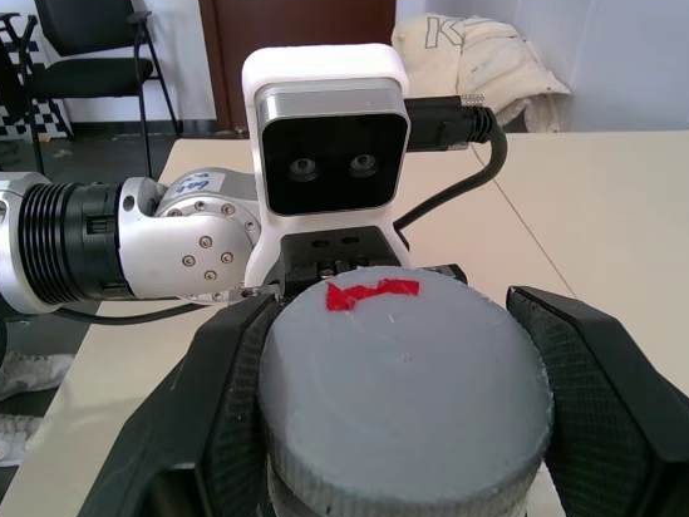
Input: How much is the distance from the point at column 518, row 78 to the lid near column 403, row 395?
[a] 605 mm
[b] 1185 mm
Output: [b] 1185 mm
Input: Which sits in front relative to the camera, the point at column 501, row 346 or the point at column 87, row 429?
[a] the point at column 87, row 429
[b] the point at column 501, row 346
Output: [b] the point at column 501, row 346
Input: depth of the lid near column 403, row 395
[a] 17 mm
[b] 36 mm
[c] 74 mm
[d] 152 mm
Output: [c] 74 mm
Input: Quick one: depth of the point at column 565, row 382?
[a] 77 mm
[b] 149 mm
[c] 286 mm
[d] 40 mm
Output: [a] 77 mm
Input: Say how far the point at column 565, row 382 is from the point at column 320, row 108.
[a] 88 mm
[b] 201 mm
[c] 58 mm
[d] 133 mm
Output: [a] 88 mm
